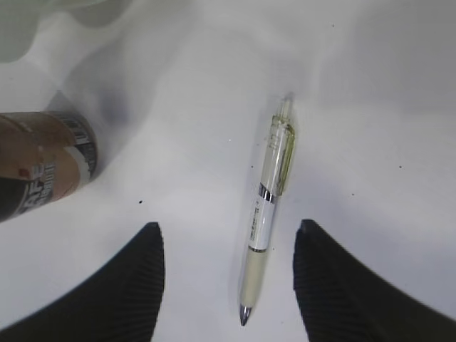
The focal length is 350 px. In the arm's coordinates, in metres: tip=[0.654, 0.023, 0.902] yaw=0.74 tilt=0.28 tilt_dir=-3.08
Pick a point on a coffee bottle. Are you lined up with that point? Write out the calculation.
Coffee bottle: at (43, 171)
Where the gripper would land: (259, 156)
Error right in the image ≈ -0.108 m
Error up in the image ≈ 0.002 m
Image right, in the arm's axes = (cos(yaw), sin(yaw)) = (cos(0.74), sin(0.74)) = (0.738, 0.674)
Image up, in the arm's axes = (-sin(yaw), cos(yaw)) = (-0.674, 0.738)
Move = error right * image right + error up * image up = -0.108 * (0.738, 0.674) + 0.002 * (-0.674, 0.738) = (-0.081, -0.071) m
New position = tip + move = (0.654, 0.023) + (-0.081, -0.071) = (0.573, -0.048) m
Length of the move = sqrt((-0.081)^2 + (-0.071)^2) = 0.108 m
Lined up (within 0.02 m)? 0.108 >= 0.02, so no
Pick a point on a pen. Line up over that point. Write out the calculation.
Pen: at (270, 204)
Where the gripper would land: (259, 156)
Error right in the image ≈ 0.008 m
Error up in the image ≈ -0.027 m
Image right, in the arm's axes = (cos(yaw), sin(yaw)) = (cos(0.74), sin(0.74)) = (0.738, 0.674)
Image up, in the arm's axes = (-sin(yaw), cos(yaw)) = (-0.674, 0.738)
Move = error right * image right + error up * image up = 0.008 * (0.738, 0.674) + (-0.027) * (-0.674, 0.738) = (0.024, -0.015) m
New position = tip + move = (0.654, 0.023) + (0.024, -0.015) = (0.678, 0.008) m
Length of the move = sqrt(0.024^2 + (-0.015)^2) = 0.028 m
Lined up already (within 0.02 m)? 0.028 >= 0.02, so no
